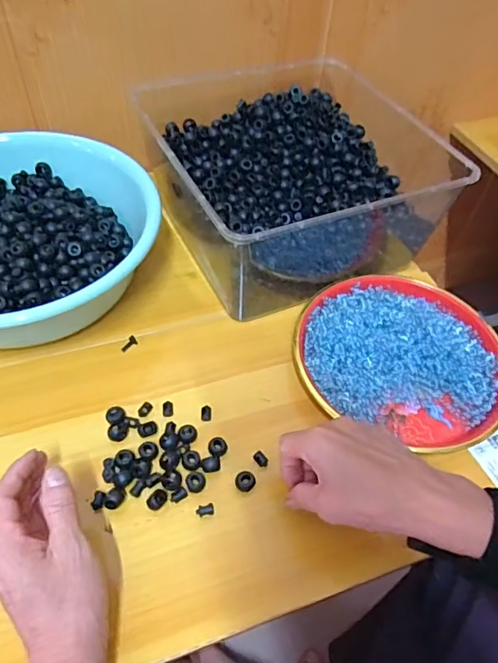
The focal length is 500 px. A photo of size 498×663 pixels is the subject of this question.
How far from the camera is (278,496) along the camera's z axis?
0.437 meters

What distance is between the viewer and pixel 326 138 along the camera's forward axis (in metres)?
0.608

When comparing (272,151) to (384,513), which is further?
(272,151)

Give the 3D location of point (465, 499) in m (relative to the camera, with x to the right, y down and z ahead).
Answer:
(0.144, 0.112, 0.331)

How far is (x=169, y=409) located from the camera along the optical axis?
0.475 metres

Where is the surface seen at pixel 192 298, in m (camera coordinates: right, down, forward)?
(-0.064, -0.038, 0.571)

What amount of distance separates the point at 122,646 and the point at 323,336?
1.040 ft

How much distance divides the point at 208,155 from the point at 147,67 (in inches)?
4.68

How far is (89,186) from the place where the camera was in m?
0.584

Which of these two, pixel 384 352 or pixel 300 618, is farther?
pixel 300 618

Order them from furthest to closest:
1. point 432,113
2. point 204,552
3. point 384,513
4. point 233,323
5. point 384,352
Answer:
point 432,113 → point 233,323 → point 384,352 → point 204,552 → point 384,513

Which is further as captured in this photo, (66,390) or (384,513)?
(66,390)

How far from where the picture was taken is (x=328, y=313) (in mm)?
524

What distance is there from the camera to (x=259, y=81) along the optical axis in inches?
24.68

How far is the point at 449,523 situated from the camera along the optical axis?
32.3 centimetres

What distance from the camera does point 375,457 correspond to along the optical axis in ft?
1.169

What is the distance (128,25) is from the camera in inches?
21.33

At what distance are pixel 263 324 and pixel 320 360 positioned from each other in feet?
0.267

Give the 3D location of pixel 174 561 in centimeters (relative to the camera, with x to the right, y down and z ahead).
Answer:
(-6.0, 18.5, 39.9)

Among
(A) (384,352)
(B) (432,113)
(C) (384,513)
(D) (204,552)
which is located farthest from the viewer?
(B) (432,113)

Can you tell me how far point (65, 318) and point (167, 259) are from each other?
13.7 centimetres

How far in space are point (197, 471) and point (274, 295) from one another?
200mm

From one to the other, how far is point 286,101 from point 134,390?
395 millimetres
